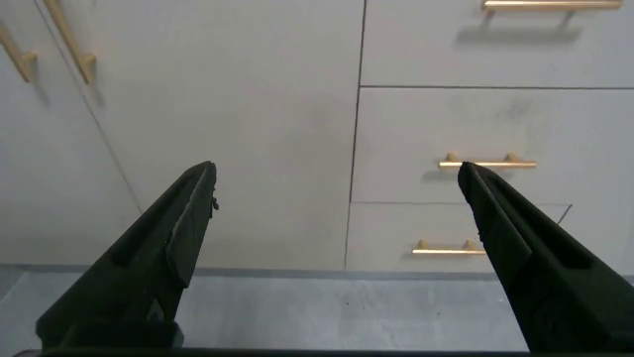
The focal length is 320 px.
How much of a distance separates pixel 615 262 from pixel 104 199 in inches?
39.90

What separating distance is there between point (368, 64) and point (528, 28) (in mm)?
189

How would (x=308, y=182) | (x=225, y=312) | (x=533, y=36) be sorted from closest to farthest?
(x=533, y=36) → (x=308, y=182) → (x=225, y=312)

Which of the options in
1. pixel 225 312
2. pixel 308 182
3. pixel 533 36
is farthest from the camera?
pixel 225 312

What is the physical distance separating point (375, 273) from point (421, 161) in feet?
1.185

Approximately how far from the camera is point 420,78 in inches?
16.34

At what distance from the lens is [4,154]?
0.515 m

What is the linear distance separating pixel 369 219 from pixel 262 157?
0.222 meters

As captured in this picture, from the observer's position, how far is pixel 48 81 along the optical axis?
43.1 centimetres

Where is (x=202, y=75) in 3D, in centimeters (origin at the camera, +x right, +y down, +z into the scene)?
(-14.9, -13.2, 41.9)

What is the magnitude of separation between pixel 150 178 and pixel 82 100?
0.149 m

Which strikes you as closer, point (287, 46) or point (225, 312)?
point (287, 46)

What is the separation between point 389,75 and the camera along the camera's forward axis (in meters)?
0.412

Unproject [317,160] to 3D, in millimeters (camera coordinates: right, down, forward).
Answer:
(1, -27, 498)

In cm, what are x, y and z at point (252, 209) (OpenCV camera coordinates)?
(-11.5, 5.6, 57.2)

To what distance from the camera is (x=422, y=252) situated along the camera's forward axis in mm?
600

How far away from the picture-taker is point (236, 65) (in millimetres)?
409

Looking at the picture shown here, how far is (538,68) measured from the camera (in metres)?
0.408

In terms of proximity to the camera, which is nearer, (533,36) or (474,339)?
(533,36)

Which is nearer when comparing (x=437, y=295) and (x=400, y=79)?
(x=400, y=79)

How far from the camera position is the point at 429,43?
15.22 inches

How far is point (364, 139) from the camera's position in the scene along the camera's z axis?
472mm

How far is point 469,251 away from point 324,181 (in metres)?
0.320
